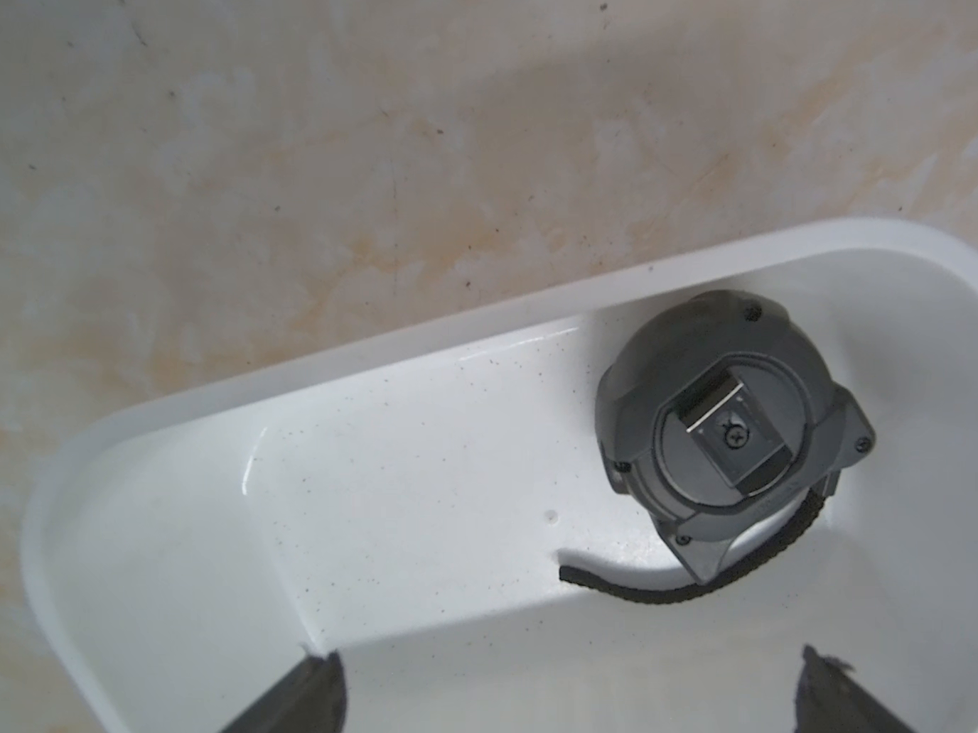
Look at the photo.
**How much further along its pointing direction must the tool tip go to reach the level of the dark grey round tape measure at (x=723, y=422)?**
49 millimeters along the approach axis.

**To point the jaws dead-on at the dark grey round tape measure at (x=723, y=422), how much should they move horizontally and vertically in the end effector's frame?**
The gripper should go 46 millimeters to the right and 26 millimeters up.

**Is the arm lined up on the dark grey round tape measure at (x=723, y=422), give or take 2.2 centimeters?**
no

